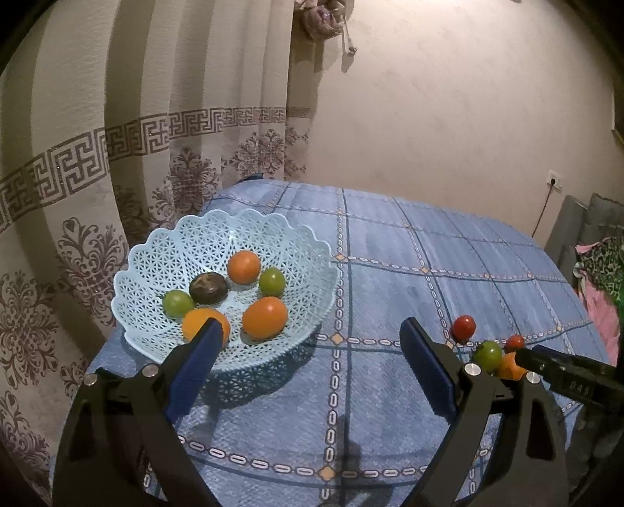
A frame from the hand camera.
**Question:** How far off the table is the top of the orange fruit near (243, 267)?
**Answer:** 0.03 m

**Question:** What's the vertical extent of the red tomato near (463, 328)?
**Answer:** 0.02 m

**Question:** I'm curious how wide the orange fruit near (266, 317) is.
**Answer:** 0.04 m

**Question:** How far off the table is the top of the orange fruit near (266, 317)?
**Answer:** 0.03 m

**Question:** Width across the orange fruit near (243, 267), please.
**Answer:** 0.04 m

